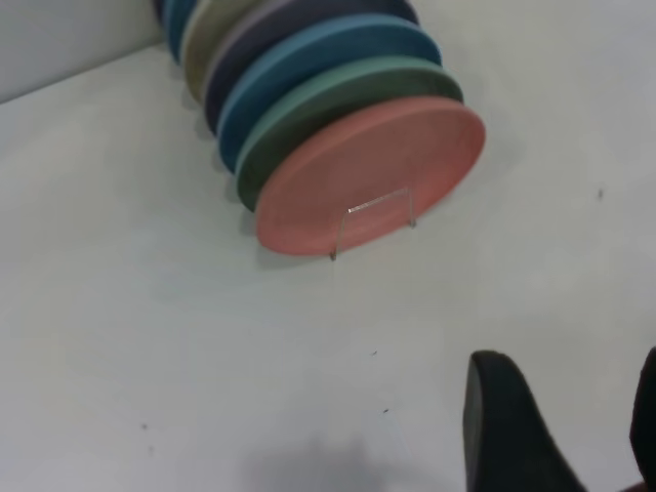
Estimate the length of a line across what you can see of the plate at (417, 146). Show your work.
Real span ≈ 19.4 cm
Edge pixels: (256, 231), (480, 119)
Apparent span = √((480 − 256)² + (231 − 119)²) = 250 px
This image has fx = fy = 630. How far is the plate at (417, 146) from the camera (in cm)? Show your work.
Distance = focal length × real span ÷ apparent span = 630 × 19.4 ÷ 250 = 48.9 cm
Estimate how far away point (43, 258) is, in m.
0.595
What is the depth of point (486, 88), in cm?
63.3
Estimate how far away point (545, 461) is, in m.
0.087
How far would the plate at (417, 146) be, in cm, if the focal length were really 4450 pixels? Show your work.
Distance = focal length × real span ÷ apparent span = 4450 × 19.4 ÷ 250 = 345.3 cm
